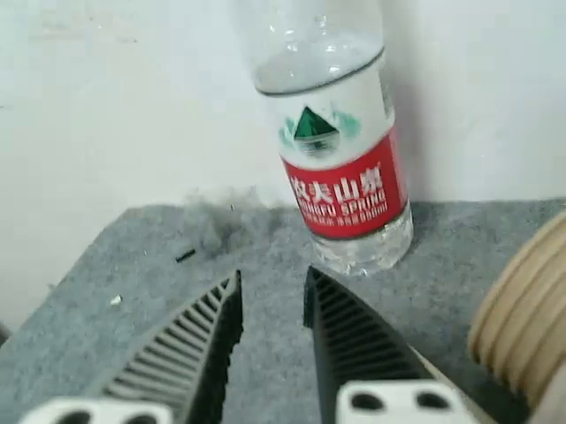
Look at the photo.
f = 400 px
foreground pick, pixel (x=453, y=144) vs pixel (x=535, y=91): Pixel (x=535, y=91)
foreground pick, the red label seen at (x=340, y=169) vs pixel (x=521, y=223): The red label seen at (x=340, y=169)
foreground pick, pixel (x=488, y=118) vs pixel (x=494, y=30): Pixel (x=494, y=30)
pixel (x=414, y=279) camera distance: 0.23 m
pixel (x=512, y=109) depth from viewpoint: 0.23 m
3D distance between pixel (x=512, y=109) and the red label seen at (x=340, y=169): 0.11 m
